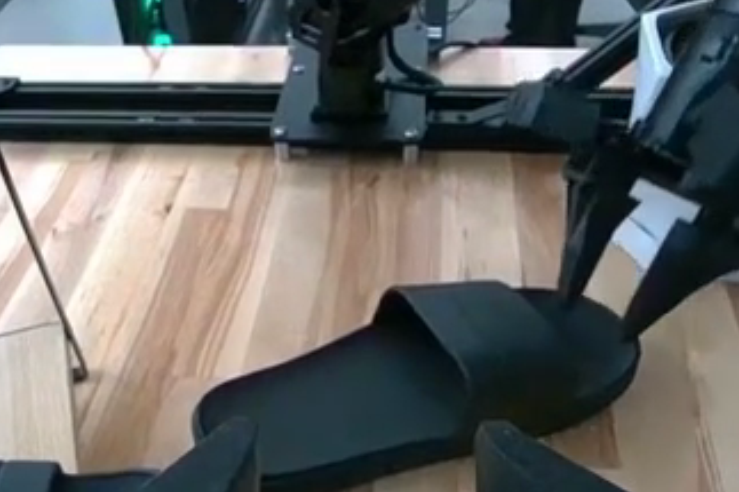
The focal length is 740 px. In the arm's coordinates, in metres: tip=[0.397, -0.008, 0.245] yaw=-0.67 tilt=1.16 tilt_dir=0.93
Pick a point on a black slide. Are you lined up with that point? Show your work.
Black slide: at (472, 353)
Where the gripper would land, going straight down: below the picture
Error right in the picture ≈ 0.059 m
Error up in the picture ≈ 0.199 m
Picture right, in the arm's axes = (cos(yaw), sin(yaw)) = (cos(-0.67), sin(-0.67)) = (0.784, -0.621)
Picture up, in the arm's axes = (-sin(yaw), cos(yaw)) = (0.621, 0.784)
Move = error right × picture right + error up × picture up = 0.059 × (0.784, -0.621) + 0.199 × (0.621, 0.784) = (0.170, 0.119) m
Goal = tip + move = (0.397, -0.008) + (0.170, 0.119) = (0.567, 0.111) m
Length of the move = √(0.170² + 0.119²) = 0.208 m
Lined up (within 0.02 m)? 0.208 ≥ 0.02, so no
